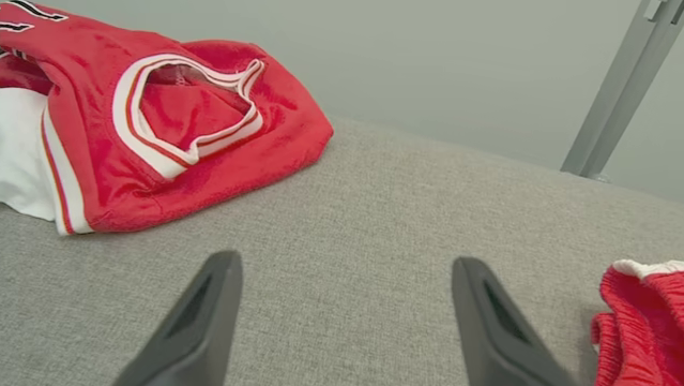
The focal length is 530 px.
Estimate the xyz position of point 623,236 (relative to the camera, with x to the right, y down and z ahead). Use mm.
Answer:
(197, 31, 369)

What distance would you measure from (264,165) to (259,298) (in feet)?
0.350

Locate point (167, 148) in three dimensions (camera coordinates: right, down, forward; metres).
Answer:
(-0.096, -0.024, 0.287)

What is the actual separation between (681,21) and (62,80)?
71.1 centimetres

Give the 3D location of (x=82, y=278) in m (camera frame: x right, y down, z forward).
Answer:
(-0.122, 0.040, 0.237)

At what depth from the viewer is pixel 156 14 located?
2.432ft

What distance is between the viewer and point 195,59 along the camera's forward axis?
0.392 meters

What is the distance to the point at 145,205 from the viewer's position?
0.273m

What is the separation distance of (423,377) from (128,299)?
13.7cm

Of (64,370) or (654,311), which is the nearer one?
(64,370)

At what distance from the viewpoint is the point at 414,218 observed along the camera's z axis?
330mm

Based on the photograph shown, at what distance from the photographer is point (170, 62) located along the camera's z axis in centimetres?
36.2

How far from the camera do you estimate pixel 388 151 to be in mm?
415

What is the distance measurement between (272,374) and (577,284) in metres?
0.190

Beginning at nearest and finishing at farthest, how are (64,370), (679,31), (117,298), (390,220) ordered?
(64,370), (117,298), (390,220), (679,31)

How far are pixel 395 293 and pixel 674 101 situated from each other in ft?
2.107

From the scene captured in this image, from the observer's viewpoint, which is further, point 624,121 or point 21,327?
point 624,121

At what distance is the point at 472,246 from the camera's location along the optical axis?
0.317m

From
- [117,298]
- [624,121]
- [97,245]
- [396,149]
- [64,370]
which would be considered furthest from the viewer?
[624,121]

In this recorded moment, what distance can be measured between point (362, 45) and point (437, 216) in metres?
0.446

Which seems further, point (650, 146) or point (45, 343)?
point (650, 146)

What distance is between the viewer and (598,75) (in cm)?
71.0

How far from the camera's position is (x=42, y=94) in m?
0.305
